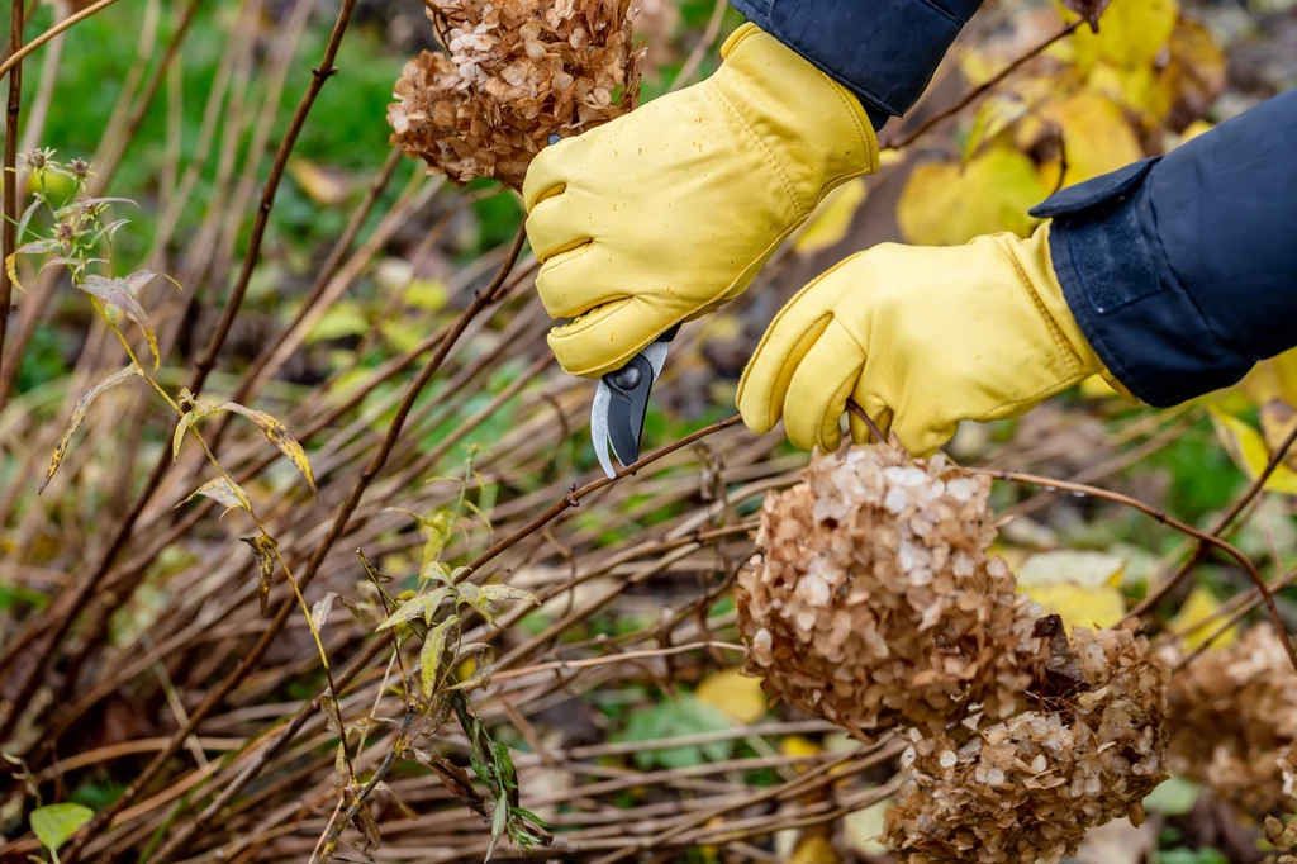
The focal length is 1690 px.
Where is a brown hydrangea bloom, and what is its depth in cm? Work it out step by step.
Position in the image: (884, 594)
Edges: (765, 501), (1015, 703)
Span in pixels = √((1015 - 765)² + (703 - 501)²) = 321 px
Physical span ≈ 14.8 cm
Distance = focal length · physical span / span in pixels = 1690 · 14.8 / 321 = 77.9 cm
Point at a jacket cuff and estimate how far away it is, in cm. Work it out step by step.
Position in the image: (1132, 292)
Edges: (1075, 185), (1192, 395)
Span in pixels = √((1192 - 1075)² + (395 - 185)²) = 240 px
Physical span ≈ 12.7 cm
Distance = focal length · physical span / span in pixels = 1690 · 12.7 / 240 = 89.4 cm
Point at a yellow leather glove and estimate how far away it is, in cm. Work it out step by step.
Position in the image: (917, 343)
Edges: (739, 388), (1068, 311)
Span in pixels = √((1068 - 739)² + (388 - 311)²) = 338 px
Physical span ≈ 18.2 cm
Distance = focal length · physical span / span in pixels = 1690 · 18.2 / 338 = 91.0 cm
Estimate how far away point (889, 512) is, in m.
0.772
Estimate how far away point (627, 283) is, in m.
0.936
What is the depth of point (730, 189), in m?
0.941
